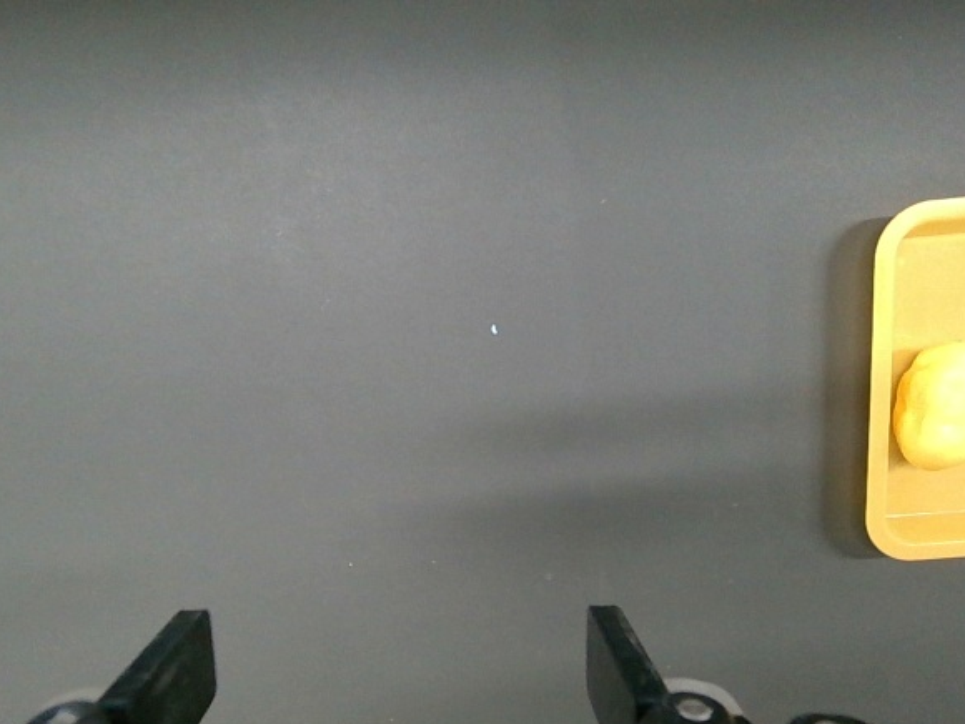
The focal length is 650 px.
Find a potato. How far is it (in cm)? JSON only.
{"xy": [935, 408], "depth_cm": 44.1}
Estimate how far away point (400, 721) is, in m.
0.55
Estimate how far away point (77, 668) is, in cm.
54.3
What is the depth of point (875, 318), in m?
0.45
